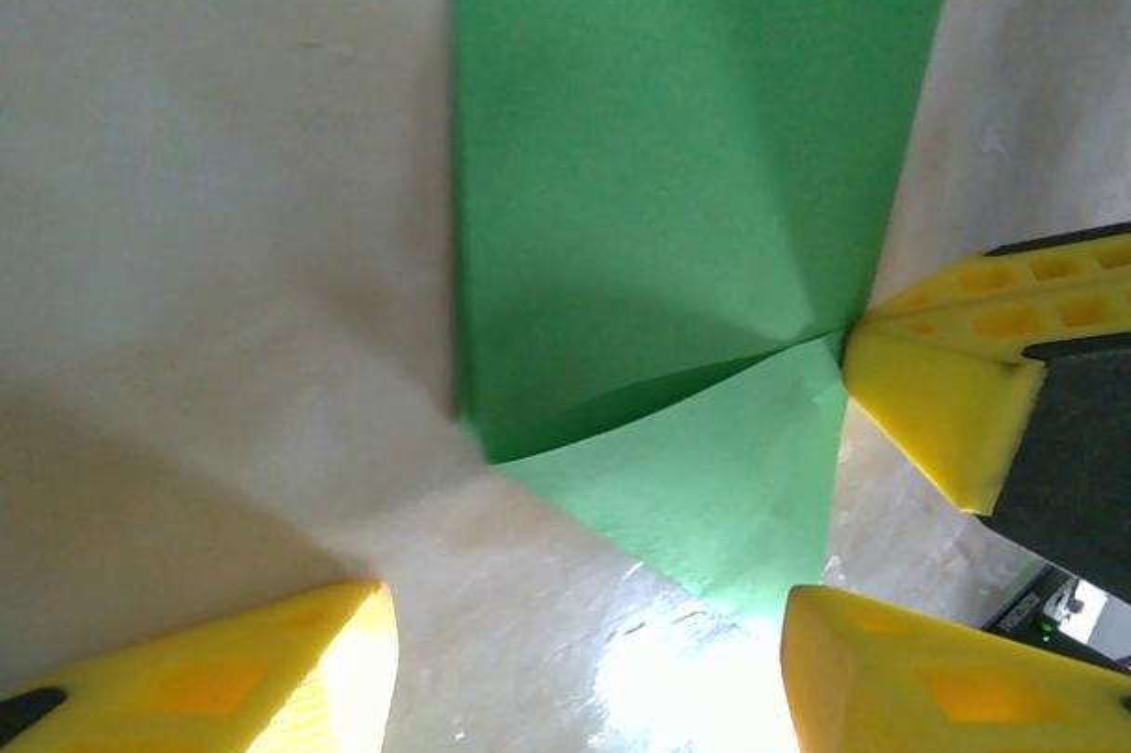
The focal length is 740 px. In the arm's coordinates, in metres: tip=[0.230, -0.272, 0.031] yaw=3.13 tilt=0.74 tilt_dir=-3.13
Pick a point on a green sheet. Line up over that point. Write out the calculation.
Green sheet: at (692, 71)
Going straight down, the gripper lands at: (503, 546)
Offset right in the picture ≈ 0.033 m
Offset up in the picture ≈ 0.063 m
Picture right, in the arm's axes = (cos(yaw), sin(yaw)) = (cos(3.13), sin(3.13)) = (-1.000, 0.012)
Picture up, in the arm's axes = (-sin(yaw), cos(yaw)) = (-0.012, -1.000)
Move = offset right * picture right + offset up * picture up = 0.033 * (-1.000, 0.012) + 0.063 * (-0.012, -1.000) = (-0.034, -0.063) m
New position = tip + move = (0.230, -0.272) + (-0.034, -0.063) = (0.196, -0.335) m
Length of the move = sqrt((-0.034)^2 + (-0.063)^2) = 0.072 m
Already lined up (within 0.02 m)? 0.072 >= 0.02, so no
